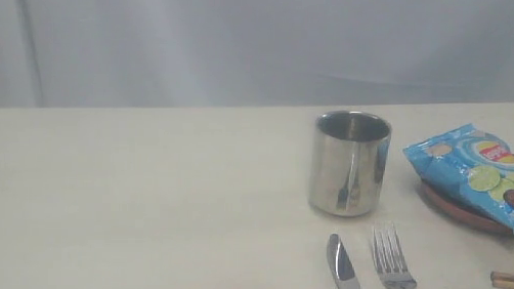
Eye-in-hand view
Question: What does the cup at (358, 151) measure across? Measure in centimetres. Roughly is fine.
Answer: It measures about 6 centimetres.

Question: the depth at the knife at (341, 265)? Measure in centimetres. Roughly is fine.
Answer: I'd say 40 centimetres.

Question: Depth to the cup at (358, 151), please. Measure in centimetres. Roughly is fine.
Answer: Around 42 centimetres.

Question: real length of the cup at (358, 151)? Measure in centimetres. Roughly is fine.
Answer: Around 10 centimetres long.

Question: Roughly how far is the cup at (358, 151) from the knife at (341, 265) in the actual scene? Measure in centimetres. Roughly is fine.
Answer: ~10 centimetres

